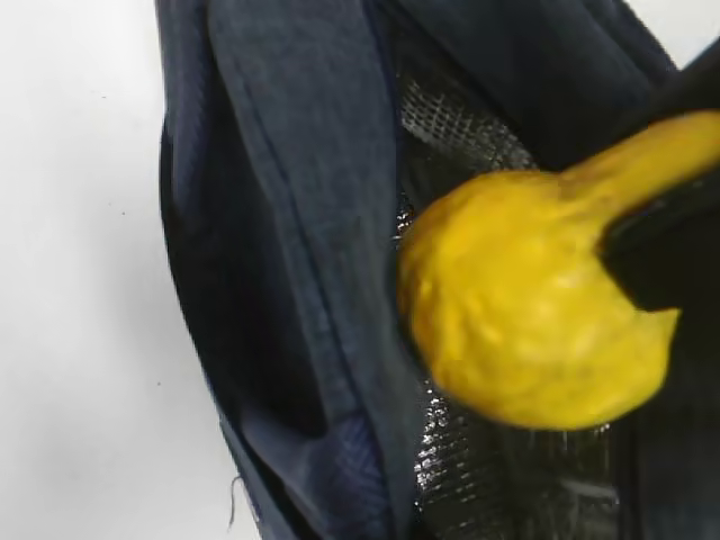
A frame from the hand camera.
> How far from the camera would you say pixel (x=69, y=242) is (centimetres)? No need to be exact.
27 cm
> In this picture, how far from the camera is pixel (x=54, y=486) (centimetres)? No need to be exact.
27 cm
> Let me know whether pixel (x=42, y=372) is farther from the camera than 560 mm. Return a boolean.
false
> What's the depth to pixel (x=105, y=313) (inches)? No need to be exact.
11 in
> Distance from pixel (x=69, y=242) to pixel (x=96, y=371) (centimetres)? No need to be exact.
6 cm
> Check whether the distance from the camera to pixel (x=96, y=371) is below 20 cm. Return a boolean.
false
